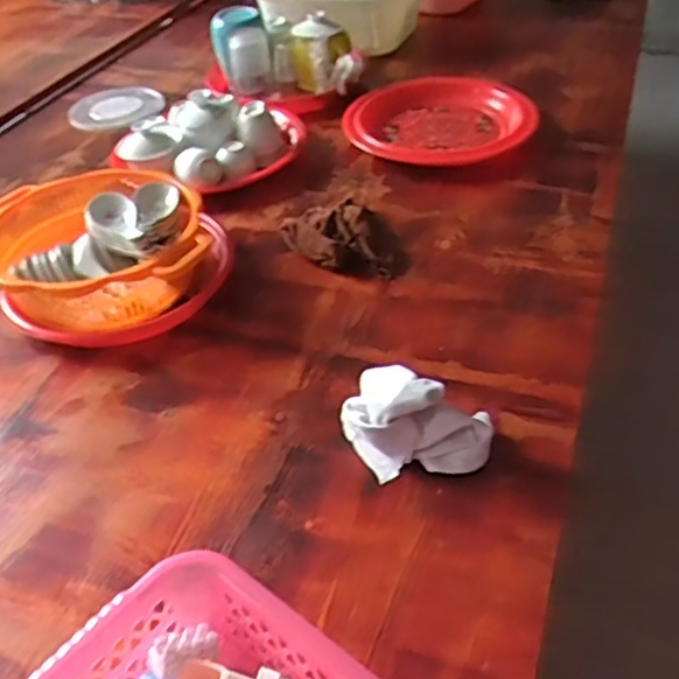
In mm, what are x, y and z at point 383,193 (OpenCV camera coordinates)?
(54, -181, 870)

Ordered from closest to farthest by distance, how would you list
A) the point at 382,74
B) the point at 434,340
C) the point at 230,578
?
the point at 230,578, the point at 434,340, the point at 382,74

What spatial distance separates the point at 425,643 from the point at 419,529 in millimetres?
83

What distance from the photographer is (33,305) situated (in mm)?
694

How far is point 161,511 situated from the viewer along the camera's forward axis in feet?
1.775

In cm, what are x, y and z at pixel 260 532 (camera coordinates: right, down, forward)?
(-5.8, 14.2, 51.8)

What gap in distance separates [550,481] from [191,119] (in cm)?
64.2

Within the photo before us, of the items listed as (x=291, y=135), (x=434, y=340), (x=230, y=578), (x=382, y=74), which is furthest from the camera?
(x=382, y=74)

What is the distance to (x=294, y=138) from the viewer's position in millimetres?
980

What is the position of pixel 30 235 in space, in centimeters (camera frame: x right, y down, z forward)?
(-35.1, -11.9, 80.0)

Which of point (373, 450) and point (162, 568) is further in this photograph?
point (373, 450)

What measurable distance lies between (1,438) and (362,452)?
31.1 centimetres

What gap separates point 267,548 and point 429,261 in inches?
14.51

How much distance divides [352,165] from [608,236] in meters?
0.332

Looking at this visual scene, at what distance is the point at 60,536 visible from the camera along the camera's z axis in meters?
0.531

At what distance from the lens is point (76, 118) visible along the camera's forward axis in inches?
43.94

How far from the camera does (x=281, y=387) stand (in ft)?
2.061

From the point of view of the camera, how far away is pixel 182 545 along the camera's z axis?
1.705 feet

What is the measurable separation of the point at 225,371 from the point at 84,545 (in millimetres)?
196

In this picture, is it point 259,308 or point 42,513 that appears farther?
point 259,308

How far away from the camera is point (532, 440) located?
0.571m

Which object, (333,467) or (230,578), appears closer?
(230,578)

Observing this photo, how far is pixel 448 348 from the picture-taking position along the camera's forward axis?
0.652 metres
